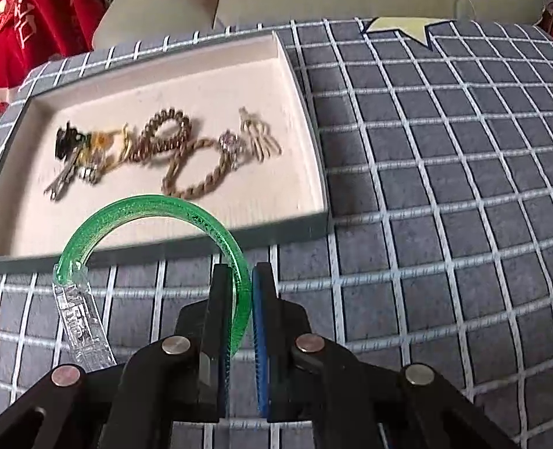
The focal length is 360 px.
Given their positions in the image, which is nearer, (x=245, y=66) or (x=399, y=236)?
(x=399, y=236)

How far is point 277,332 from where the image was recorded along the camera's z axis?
0.088m

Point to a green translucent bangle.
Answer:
[139, 209]

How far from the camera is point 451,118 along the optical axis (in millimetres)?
280

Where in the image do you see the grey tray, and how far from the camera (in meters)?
(154, 246), 0.218 meters

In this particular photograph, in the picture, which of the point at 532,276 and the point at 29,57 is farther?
the point at 29,57

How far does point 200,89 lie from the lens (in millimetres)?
325

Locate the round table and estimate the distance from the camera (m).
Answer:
(481, 196), 0.242 m

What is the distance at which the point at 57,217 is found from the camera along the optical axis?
26.7 centimetres

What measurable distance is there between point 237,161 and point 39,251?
186 millimetres

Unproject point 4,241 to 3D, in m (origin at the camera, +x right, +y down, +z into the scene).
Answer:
(-0.249, 0.023, 0.261)

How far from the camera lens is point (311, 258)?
0.235 m

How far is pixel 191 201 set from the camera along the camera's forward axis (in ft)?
0.859

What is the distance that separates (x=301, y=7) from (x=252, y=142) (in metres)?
0.433

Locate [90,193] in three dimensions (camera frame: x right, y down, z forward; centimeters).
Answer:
(-15.8, -2.4, 27.6)

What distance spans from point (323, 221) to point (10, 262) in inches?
9.28

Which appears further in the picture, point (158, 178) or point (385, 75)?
point (385, 75)

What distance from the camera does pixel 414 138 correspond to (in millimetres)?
273

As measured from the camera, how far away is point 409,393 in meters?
0.066

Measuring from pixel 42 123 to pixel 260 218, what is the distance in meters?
0.290
